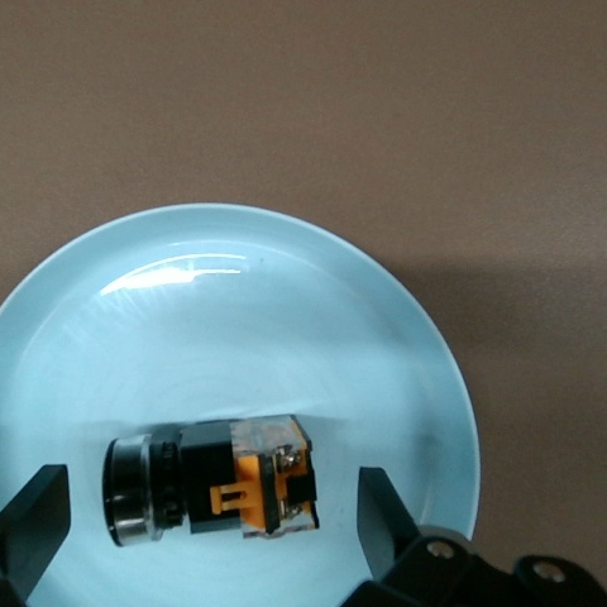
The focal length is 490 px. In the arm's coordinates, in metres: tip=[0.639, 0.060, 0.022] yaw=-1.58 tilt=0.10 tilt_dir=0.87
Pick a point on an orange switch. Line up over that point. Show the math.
Orange switch: at (216, 492)
Spot straight below the gripper: (213, 494)
Gap right in the image ≈ 0.003 m
Gap up in the image ≈ 0.006 m
Image right, in the arm's axes = (cos(yaw), sin(yaw)) = (cos(-1.58), sin(-1.58)) = (-0.009, -1.000)
Image up, in the arm's axes = (-sin(yaw), cos(yaw)) = (1.000, -0.009)
Move = gap right * image right + gap up * image up = 0.003 * (-0.009, -1.000) + 0.006 * (1.000, -0.009) = (0.006, -0.003) m
Target = tip + move = (0.639, 0.060) + (0.006, -0.003) = (0.645, 0.057) m
Distance to move = sqrt(0.006^2 + (-0.003)^2) = 0.007 m
Lined up before moving (within 0.02 m)? 0.007 < 0.02, so yes
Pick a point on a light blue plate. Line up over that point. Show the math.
Light blue plate: at (215, 315)
Spot straight below the gripper: (213, 494)
Gap right in the image ≈ -0.001 m
Gap up in the image ≈ 0.059 m
Image right, in the arm's axes = (cos(yaw), sin(yaw)) = (cos(-1.58), sin(-1.58)) = (-0.009, -1.000)
Image up, in the arm's axes = (-sin(yaw), cos(yaw)) = (1.000, -0.009)
Move = gap right * image right + gap up * image up = -0.001 * (-0.009, -1.000) + 0.059 * (1.000, -0.009) = (0.059, 0.000) m
Target = tip + move = (0.639, 0.060) + (0.059, 0.000) = (0.698, 0.060) m
Distance to move = sqrt(0.059^2 + 0.000^2) = 0.059 m
Lined up before moving (within 0.02 m)? 0.059 >= 0.02, so no
